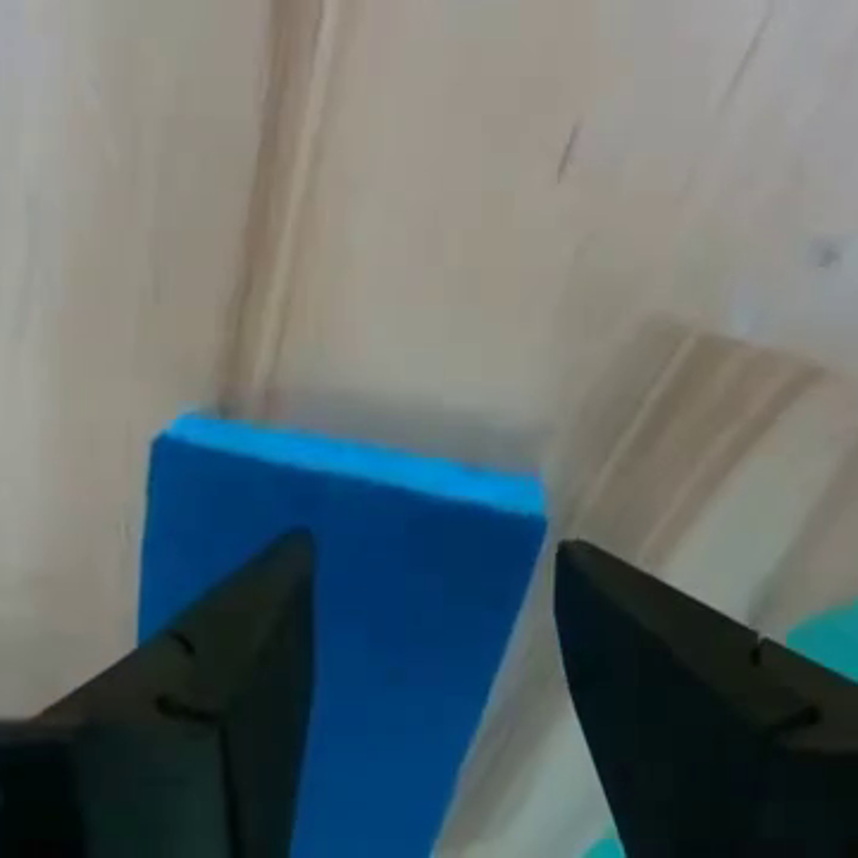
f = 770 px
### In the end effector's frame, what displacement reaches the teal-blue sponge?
Left: 0.2 cm, up: 0.3 cm, forward: 0.9 cm

